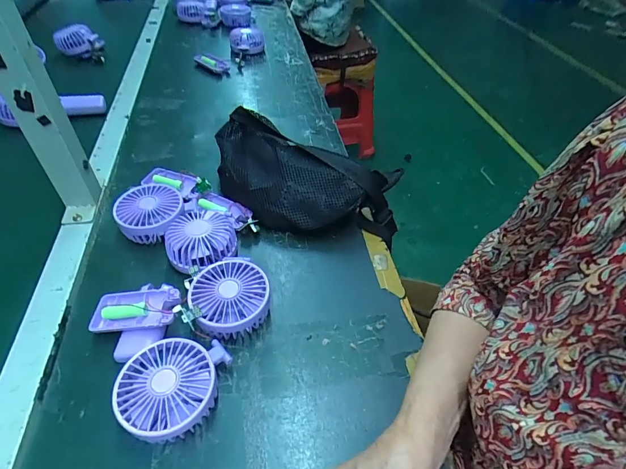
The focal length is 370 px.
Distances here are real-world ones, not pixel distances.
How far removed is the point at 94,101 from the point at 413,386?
0.817 metres

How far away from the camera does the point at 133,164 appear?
615 mm

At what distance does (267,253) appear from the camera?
50.2cm

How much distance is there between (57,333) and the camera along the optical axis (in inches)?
15.79

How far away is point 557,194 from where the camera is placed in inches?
10.04

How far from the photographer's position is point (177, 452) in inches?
13.02

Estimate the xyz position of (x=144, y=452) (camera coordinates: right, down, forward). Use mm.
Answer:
(-151, 196, 329)

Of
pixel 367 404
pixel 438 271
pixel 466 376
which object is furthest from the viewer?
pixel 438 271

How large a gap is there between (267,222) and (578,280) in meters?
0.367

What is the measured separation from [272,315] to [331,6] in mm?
1473

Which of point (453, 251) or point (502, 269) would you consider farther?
point (453, 251)

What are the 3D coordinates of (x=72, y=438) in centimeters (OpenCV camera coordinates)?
(-22.2, 18.8, 33.8)

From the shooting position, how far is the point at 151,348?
14.14 inches

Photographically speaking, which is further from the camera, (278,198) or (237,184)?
(237,184)

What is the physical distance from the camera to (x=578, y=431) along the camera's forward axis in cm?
20.7

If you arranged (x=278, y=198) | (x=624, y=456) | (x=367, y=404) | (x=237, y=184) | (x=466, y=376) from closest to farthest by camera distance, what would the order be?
1. (x=624, y=456)
2. (x=466, y=376)
3. (x=367, y=404)
4. (x=278, y=198)
5. (x=237, y=184)

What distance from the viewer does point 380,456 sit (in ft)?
0.843

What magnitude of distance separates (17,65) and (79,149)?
0.402ft

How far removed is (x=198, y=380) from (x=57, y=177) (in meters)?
0.354

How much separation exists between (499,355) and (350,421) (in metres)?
0.163

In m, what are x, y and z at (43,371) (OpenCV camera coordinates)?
(-0.274, 0.139, 0.373)

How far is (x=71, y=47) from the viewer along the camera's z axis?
92.4 centimetres

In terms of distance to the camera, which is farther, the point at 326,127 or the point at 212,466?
the point at 326,127
